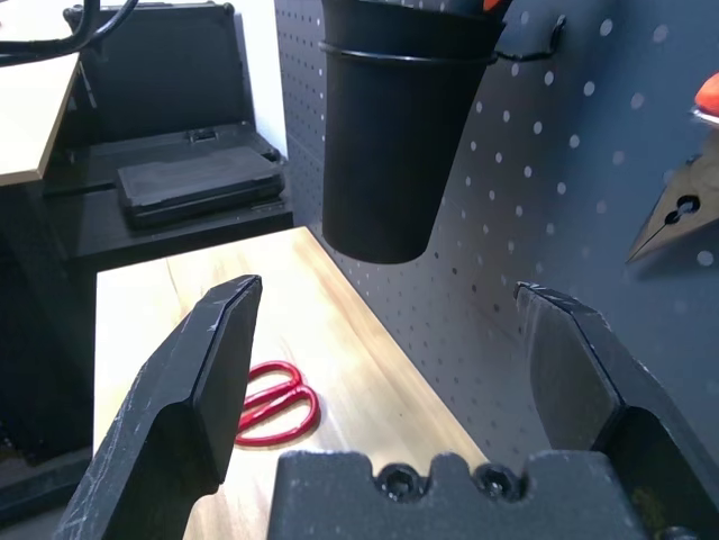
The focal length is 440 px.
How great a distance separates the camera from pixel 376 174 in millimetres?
209

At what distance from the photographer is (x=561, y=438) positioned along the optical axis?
0.312 feet

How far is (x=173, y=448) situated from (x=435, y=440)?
1.082 ft

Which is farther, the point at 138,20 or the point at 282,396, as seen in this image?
the point at 138,20

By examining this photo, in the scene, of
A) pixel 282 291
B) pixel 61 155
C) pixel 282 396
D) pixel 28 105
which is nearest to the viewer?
pixel 282 396

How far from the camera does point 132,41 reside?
4.255ft

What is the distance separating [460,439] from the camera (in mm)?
371

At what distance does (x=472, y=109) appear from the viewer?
10.92 inches

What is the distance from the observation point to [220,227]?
90.0 centimetres

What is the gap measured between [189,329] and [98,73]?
151.7cm

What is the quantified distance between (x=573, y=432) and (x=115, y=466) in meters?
0.08

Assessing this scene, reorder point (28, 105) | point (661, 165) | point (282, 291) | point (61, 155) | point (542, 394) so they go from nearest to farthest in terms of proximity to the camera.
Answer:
point (542, 394), point (661, 165), point (282, 291), point (28, 105), point (61, 155)

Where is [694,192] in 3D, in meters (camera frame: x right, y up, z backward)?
(0.118, 0.025, -0.153)

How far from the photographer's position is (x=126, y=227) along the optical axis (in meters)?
0.88

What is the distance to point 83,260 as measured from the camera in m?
0.80

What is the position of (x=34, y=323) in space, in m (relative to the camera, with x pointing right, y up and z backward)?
(-0.563, -0.102, -0.786)

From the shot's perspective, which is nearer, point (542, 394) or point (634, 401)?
point (634, 401)

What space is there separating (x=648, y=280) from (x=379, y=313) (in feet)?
1.03

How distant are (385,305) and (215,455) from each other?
38.7 centimetres

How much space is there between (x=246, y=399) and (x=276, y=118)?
98.7cm

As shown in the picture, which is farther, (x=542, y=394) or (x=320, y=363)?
(x=320, y=363)

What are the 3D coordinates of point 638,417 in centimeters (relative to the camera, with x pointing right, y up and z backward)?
(5.0, -2.6, -7.6)

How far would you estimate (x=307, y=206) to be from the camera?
647 millimetres
